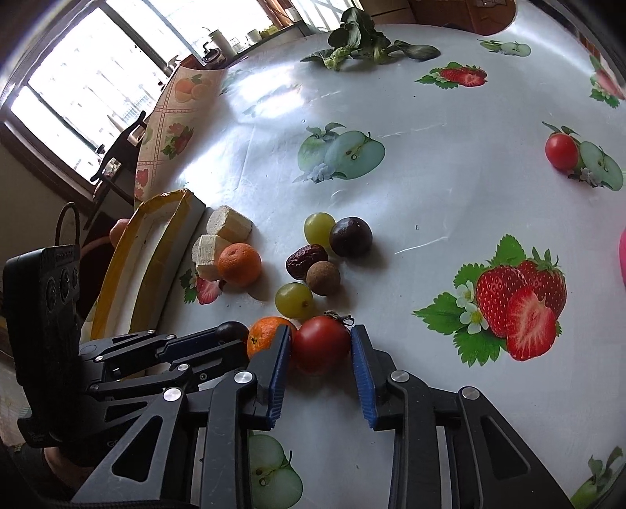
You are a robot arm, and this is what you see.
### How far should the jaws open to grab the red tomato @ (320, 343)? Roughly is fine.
32mm

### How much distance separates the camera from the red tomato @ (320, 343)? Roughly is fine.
113mm

